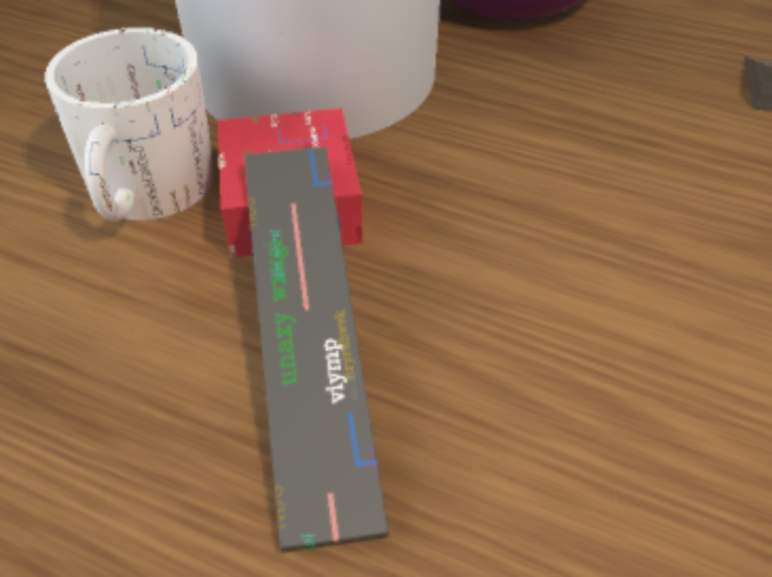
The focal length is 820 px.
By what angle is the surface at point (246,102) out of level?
89 degrees
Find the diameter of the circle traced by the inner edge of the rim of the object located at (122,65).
7 cm
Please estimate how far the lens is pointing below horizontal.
46 degrees
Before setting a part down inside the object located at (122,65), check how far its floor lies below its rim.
7 cm
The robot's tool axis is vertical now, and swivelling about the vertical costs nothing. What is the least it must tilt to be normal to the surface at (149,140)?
88 degrees
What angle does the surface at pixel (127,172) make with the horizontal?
87 degrees
